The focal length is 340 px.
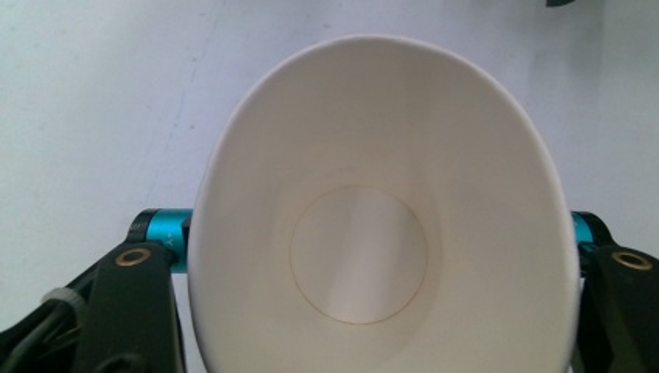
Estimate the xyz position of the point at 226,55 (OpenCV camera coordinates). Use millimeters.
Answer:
(-66, -84, 215)

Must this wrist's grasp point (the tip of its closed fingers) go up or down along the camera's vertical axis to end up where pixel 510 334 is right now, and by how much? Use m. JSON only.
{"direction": "down", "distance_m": 0.025}

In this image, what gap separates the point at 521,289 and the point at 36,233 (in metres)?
0.232

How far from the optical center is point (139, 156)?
19.6cm

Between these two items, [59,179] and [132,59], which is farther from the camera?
[132,59]

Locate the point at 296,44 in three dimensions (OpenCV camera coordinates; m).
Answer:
(-0.021, -0.090, 0.213)

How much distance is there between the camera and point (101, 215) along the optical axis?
0.606 ft

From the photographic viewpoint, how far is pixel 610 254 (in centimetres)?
7.0

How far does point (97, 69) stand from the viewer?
221mm

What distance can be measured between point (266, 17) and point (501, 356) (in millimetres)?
226

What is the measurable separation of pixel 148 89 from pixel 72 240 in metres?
0.098

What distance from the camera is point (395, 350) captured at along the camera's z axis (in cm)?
9.8

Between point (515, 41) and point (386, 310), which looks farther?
point (515, 41)

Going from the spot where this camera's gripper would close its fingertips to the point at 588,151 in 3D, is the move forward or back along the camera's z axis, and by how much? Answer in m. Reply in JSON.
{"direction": "forward", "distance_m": 0.060}

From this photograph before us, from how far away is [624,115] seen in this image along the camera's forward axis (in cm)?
17.9

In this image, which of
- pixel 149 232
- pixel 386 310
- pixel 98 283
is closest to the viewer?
pixel 98 283

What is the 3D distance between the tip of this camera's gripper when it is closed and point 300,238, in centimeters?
2.3

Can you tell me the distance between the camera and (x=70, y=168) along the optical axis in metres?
0.197

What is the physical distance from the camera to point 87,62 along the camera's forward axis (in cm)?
22.3

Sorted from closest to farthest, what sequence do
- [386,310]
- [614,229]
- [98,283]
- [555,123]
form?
[98,283], [386,310], [614,229], [555,123]

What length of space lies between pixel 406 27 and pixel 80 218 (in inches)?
8.74

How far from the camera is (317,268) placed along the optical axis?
4.61 inches

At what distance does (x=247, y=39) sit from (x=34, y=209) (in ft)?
0.523

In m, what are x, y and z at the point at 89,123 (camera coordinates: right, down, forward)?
(-0.148, -0.039, 0.206)

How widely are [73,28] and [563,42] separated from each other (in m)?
0.321

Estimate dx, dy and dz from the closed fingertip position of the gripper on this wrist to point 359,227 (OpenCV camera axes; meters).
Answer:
(0.001, 0.007, 0.008)

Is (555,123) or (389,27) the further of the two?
(389,27)
